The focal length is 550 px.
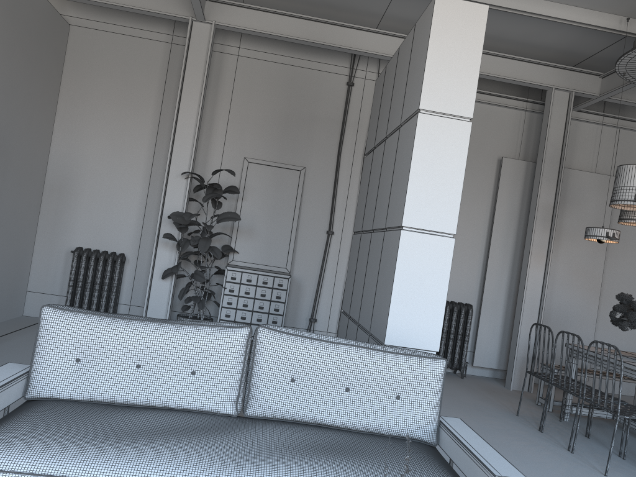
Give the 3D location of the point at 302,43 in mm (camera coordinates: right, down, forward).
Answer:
(-187, -2397, 6781)

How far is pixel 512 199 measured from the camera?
7463 millimetres

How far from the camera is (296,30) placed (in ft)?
22.1

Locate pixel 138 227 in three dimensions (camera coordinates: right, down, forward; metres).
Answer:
(-2.32, -0.15, 7.13)

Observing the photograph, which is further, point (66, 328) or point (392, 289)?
point (392, 289)

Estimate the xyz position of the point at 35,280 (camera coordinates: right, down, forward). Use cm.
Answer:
(-360, 53, 700)

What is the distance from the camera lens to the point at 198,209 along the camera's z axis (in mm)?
7209

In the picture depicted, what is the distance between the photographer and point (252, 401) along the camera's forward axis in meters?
2.70

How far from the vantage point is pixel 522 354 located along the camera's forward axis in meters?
6.99

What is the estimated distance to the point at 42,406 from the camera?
8.05 feet

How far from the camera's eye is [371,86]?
745 centimetres

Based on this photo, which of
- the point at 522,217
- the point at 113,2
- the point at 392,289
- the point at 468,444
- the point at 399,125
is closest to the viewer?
the point at 468,444

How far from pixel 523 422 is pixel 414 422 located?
10.6 feet

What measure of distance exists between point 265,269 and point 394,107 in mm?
3220

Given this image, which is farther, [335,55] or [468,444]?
[335,55]

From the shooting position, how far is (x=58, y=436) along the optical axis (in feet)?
7.00

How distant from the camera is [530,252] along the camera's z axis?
6.94 m

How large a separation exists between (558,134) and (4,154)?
655 cm

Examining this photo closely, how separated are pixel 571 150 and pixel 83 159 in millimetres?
6602

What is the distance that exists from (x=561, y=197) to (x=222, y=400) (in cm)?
633

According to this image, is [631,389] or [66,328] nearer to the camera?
[66,328]

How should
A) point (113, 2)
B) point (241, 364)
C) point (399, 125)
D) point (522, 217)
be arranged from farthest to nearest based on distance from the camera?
point (522, 217)
point (113, 2)
point (399, 125)
point (241, 364)

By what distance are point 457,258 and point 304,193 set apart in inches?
89.8
